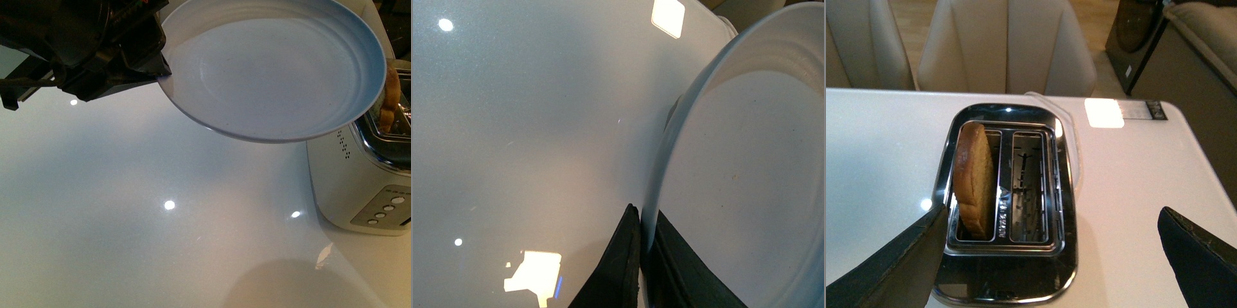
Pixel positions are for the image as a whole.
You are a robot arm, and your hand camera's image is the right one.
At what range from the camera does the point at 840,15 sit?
2.197 ft

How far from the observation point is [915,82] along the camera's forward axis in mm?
715

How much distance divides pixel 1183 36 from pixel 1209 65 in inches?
9.52

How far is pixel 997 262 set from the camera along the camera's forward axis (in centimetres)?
23.4

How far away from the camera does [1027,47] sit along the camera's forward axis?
2.490ft

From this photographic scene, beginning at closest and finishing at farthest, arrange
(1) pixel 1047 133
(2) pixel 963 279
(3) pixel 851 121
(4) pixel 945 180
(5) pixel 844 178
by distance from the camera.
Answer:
(2) pixel 963 279, (4) pixel 945 180, (1) pixel 1047 133, (5) pixel 844 178, (3) pixel 851 121

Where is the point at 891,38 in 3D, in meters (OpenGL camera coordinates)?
(-0.368, 0.312, -0.663)

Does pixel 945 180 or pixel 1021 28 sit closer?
pixel 945 180

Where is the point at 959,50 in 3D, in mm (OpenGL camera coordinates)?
(-201, 295, -708)

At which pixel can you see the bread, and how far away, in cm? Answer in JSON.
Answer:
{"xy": [975, 176], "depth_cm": 25.8}

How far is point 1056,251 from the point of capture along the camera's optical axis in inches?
9.70

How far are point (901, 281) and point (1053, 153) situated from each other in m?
0.264

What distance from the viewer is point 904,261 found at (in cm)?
7.0

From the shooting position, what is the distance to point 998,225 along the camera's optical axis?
0.256m

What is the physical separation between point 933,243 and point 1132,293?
16.73 inches

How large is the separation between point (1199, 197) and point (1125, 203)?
0.578ft

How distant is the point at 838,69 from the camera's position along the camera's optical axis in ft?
2.495

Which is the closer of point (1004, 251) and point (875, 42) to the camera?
point (1004, 251)
